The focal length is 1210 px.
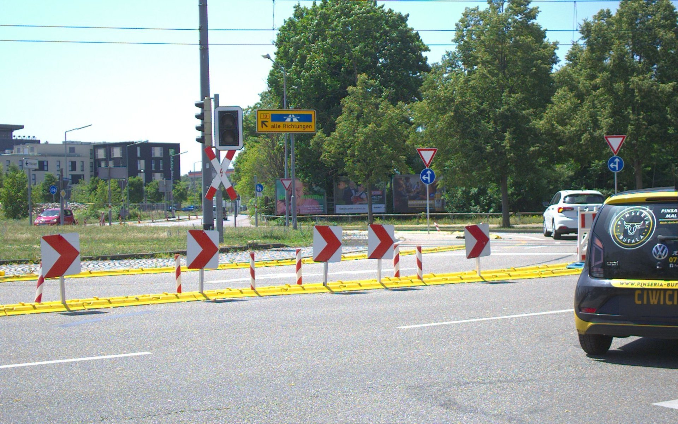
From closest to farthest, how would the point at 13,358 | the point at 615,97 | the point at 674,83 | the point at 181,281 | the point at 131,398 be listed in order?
the point at 131,398, the point at 13,358, the point at 181,281, the point at 674,83, the point at 615,97

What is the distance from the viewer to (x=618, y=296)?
9.45 meters

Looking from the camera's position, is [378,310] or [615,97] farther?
[615,97]

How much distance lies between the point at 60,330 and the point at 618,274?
240 inches

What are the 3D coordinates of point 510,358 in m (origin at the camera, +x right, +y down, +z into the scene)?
(1.54, 1.33, 10.75)

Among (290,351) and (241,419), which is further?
(290,351)

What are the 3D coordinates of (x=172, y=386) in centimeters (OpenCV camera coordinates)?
(-126, 136, 930)

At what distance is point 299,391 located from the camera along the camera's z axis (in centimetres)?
908

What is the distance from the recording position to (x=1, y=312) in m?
13.9

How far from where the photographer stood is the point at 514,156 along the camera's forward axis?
60748 mm

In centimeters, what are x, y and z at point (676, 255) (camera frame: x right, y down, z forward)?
(264, 37, 943)

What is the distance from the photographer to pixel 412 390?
9.14m

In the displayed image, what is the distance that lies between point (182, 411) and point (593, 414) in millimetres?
2803

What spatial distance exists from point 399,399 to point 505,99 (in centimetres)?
5479

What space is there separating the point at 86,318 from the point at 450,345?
15.4 feet

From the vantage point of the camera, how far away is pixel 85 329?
1282 centimetres

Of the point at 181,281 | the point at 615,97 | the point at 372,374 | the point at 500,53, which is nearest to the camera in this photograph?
the point at 372,374

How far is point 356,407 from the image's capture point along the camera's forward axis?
846 centimetres

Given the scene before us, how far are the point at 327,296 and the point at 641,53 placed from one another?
141ft

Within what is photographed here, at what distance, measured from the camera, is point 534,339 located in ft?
39.6

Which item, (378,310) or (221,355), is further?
(378,310)

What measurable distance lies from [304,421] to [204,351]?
3.34 meters

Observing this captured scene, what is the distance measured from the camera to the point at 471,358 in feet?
35.3
